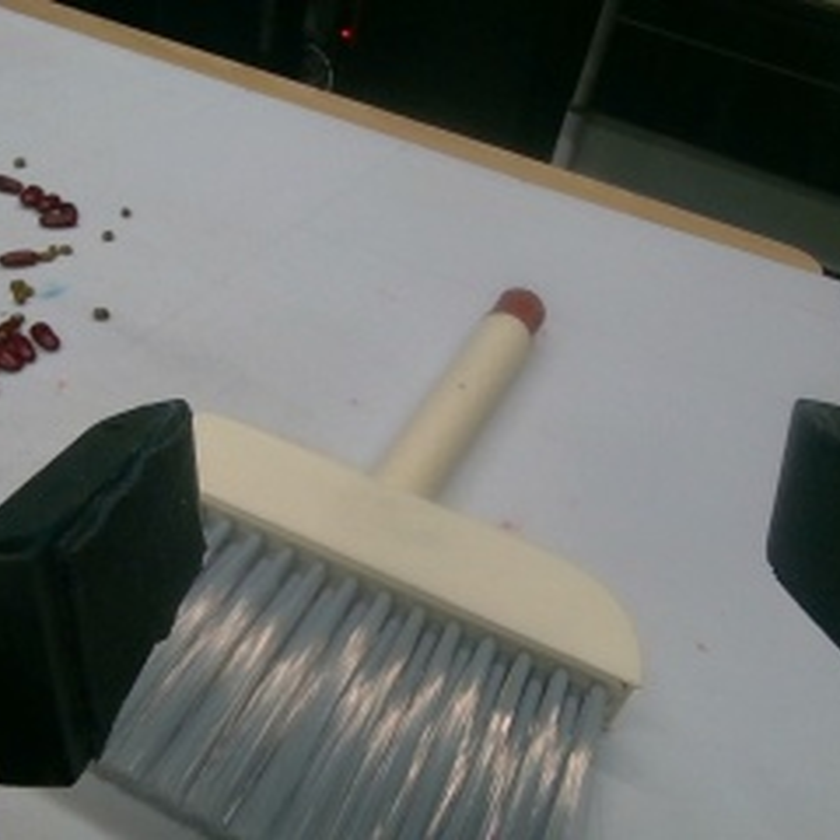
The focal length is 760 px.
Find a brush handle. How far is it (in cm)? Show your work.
Pixel: (449, 414)
Edge pixels: (441, 377), (488, 408)
Span in the image = √((488 − 441)² + (408 − 377)²) = 56 px
Real span ≈ 2.1 cm
Distance from the camera = focal length × real span ÷ span in the image = 760 × 2.1 ÷ 56 = 28.5 cm
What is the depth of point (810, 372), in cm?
37.0
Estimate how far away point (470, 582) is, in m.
0.198
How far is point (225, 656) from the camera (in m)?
0.177
